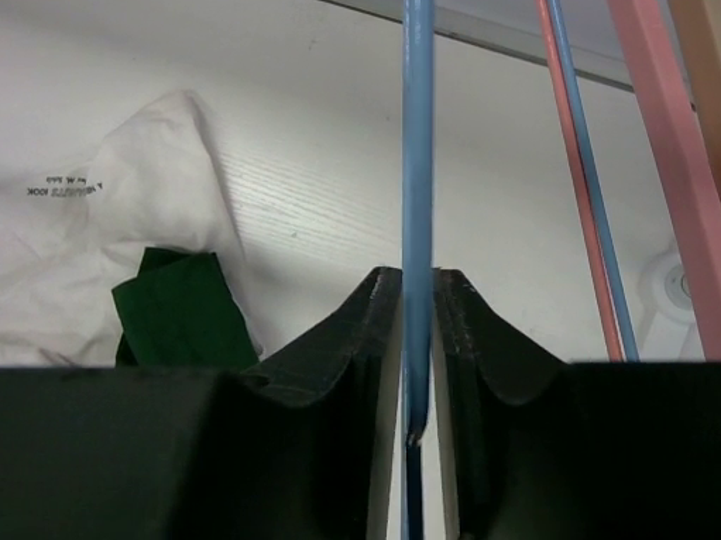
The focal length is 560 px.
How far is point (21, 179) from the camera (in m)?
0.473
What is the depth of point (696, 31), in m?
0.148
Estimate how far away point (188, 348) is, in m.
0.403
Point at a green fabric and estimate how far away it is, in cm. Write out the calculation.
Position in the image: (181, 317)
Endpoints: (115, 305), (238, 310)
Apparent span = sqrt((238 - 115)^2 + (310 - 305)^2) = 123 px
Physical span: about 8.9 cm
Depth = focal length * physical span / apparent span = 560 * 8.9 / 123 = 40.5 cm
